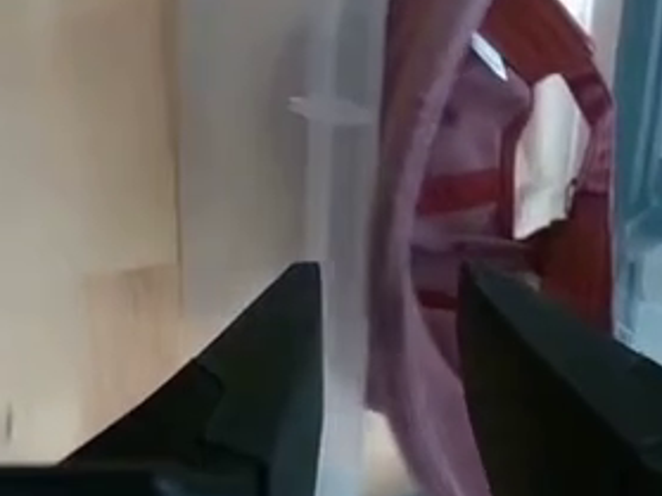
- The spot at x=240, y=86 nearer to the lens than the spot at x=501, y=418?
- No.
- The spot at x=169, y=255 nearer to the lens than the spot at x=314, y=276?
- No.
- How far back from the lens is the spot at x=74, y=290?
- 28.1 cm.
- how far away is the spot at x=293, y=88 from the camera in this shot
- 29.9 cm.
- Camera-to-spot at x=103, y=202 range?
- 27.6 cm.
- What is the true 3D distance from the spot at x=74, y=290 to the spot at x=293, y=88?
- 11.1 cm.
